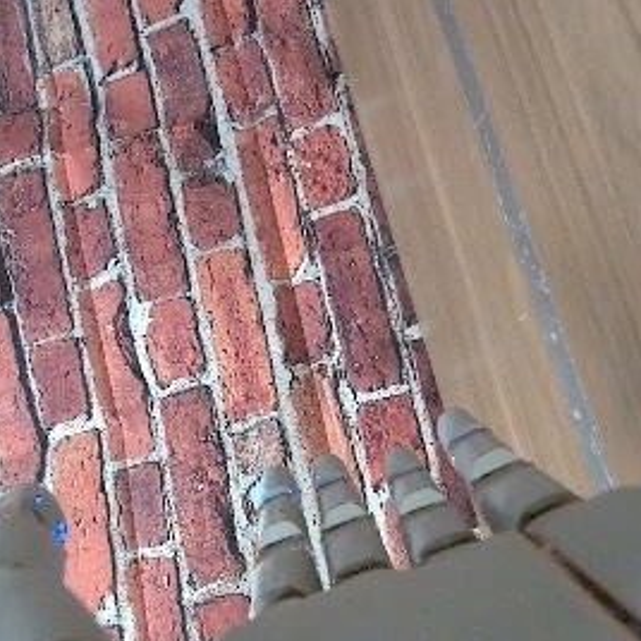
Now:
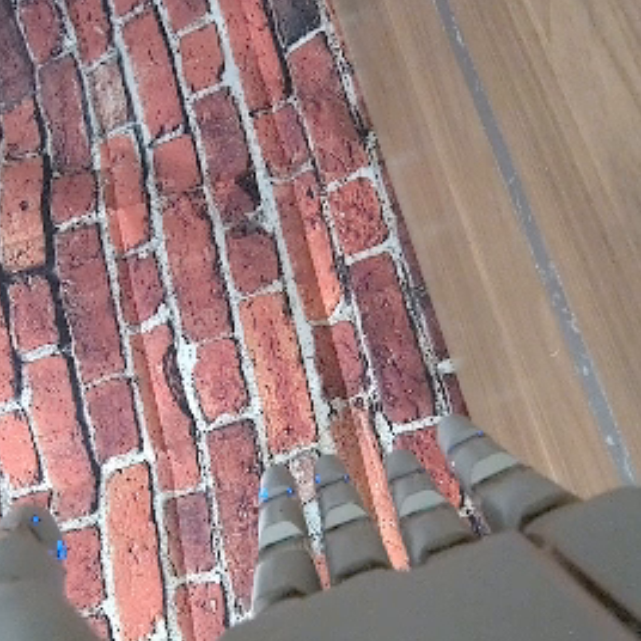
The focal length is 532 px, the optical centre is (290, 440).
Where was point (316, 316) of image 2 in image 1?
[279, 276]
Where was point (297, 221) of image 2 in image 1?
[260, 171]
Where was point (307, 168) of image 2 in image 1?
[271, 113]
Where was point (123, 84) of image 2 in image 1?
[71, 13]
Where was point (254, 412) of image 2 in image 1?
[211, 378]
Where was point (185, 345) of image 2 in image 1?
[137, 304]
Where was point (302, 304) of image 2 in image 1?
[263, 262]
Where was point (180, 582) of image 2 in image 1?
[131, 557]
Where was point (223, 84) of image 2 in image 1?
[181, 16]
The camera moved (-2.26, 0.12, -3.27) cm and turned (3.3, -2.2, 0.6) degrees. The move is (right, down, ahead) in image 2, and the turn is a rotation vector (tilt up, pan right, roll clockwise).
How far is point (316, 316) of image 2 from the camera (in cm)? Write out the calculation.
Same point in image 1: (279, 276)
Lens distortion: small, but non-square pixels can throw off triangulation
Depth by eye ≈ 62.6 cm
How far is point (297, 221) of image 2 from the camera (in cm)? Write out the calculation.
Same point in image 1: (260, 171)
Lens distortion: small, but non-square pixels can throw off triangulation
Depth by eye ≈ 65.5 cm
